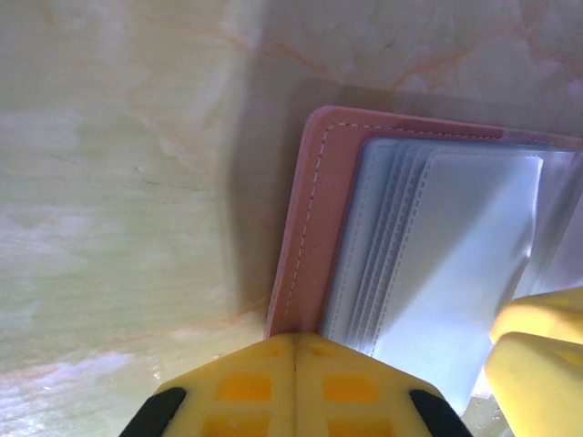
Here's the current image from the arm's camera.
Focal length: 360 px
Estimate the distance that separates pixel (367,280) and pixel (285,209). Measure in inches. Return JSON. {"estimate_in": 1.1}
Guess how far pixel (37,153) is from the lens. Measure in inches. Return JSON. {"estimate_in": 2.2}
What is the depth value of pixel (122,412) in inches? Return JSON. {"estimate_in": 3.2}
How far is pixel (284,140) from me, looking through this camera in inches? Return JSON. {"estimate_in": 2.8}
distance camera pixel (393,16)
Measure in inches. Return JSON. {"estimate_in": 2.8}
